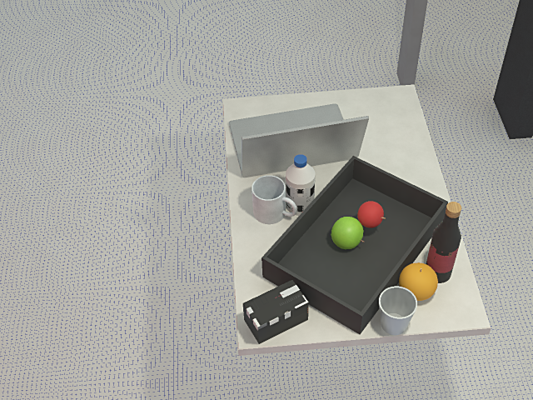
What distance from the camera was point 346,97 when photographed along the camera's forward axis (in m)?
2.11

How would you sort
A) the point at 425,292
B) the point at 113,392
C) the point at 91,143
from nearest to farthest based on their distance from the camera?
the point at 425,292, the point at 113,392, the point at 91,143

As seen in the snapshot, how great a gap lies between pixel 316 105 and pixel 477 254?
964mm

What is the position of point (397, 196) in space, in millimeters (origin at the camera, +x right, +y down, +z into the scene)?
(321, -9, 1841)

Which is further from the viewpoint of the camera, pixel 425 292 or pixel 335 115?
pixel 335 115

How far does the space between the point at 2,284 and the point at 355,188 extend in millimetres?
1425

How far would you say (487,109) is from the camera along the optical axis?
10.369 feet

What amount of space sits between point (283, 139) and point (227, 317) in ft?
3.10

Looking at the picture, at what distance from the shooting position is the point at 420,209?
1.82 m

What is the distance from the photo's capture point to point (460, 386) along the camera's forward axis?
2352mm

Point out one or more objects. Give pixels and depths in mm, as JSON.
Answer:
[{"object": "laptop", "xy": [297, 140], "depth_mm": 1801}]

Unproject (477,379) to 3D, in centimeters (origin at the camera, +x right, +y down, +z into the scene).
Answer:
(66.3, 56.4, 236.5)

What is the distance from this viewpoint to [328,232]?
1796mm

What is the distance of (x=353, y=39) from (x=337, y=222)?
1947mm

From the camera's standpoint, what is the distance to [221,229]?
109.62 inches

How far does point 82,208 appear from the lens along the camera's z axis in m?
2.87

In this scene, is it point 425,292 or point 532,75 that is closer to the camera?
point 425,292

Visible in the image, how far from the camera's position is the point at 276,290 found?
1612 mm
